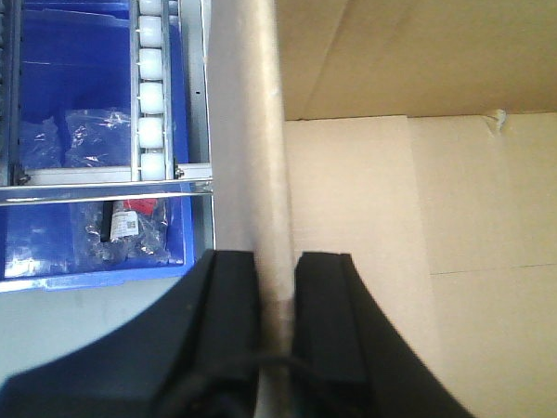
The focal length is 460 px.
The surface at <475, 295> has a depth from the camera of 13.8 inches.
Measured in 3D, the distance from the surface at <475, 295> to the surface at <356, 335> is 11.8 inches.
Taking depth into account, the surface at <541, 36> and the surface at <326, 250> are 7.5 inches apart.
